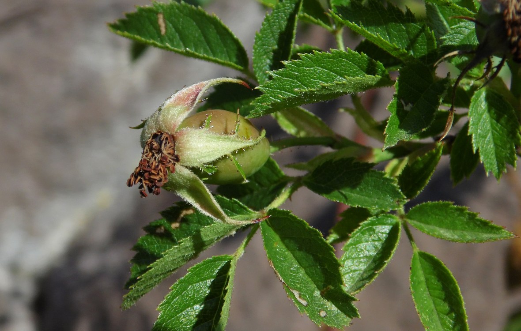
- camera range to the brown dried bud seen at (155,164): 3.5 inches.
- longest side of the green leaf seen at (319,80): 0.7 inches.
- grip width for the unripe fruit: 0.4 inches.
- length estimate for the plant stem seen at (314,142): 0.6 inches.
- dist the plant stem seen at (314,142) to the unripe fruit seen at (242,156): 0.8 inches.
